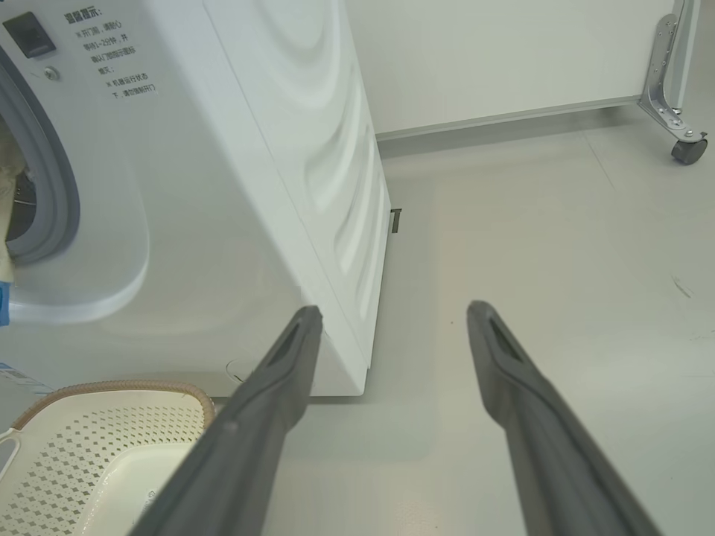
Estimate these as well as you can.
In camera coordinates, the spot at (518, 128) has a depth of 88 centimeters.
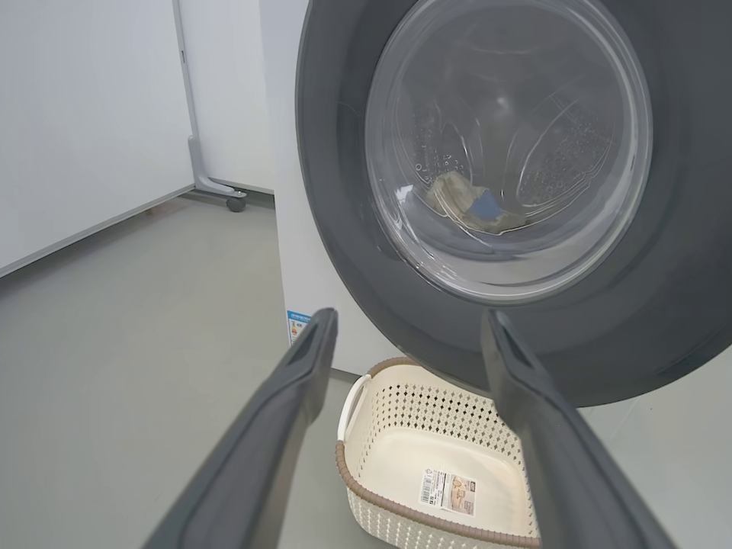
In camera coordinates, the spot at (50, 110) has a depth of 92 centimeters.
